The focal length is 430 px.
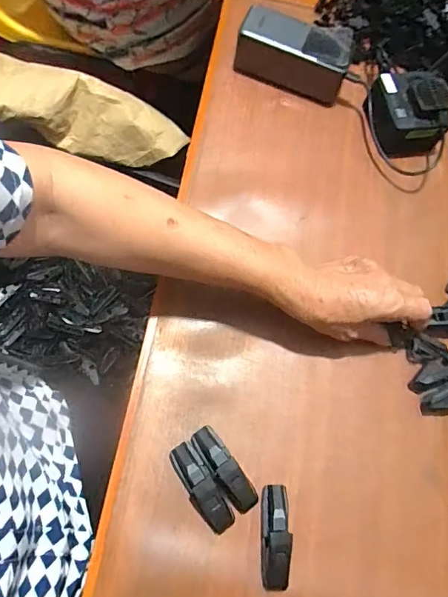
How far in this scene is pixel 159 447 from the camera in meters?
0.376

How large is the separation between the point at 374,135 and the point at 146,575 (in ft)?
1.652

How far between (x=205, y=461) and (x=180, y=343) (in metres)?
0.106

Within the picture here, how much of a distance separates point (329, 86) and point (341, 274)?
26.4 cm

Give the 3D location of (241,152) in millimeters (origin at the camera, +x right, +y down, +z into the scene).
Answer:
(20, -165, 489)

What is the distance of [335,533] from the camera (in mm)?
363

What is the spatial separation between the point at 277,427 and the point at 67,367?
56.8cm

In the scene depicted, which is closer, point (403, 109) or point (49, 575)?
point (49, 575)

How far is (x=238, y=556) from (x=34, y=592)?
0.551ft

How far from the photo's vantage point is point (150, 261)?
1.126ft

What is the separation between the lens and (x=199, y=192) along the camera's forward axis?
0.469 meters

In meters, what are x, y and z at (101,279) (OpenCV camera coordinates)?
(-0.259, -0.040, 0.911)

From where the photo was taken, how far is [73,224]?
31.4cm

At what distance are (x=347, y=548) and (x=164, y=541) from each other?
0.492ft

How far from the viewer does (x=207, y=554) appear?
13.84 inches

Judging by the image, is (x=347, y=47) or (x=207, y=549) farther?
(x=347, y=47)

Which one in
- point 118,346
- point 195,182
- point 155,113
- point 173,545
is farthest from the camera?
point 118,346

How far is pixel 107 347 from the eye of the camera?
34.30 inches

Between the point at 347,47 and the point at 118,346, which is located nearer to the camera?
the point at 347,47

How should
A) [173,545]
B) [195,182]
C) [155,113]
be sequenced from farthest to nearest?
1. [155,113]
2. [195,182]
3. [173,545]

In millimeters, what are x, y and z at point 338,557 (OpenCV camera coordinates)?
(93, 211, 357)

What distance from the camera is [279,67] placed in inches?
19.87

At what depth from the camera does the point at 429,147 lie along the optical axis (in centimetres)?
51.3
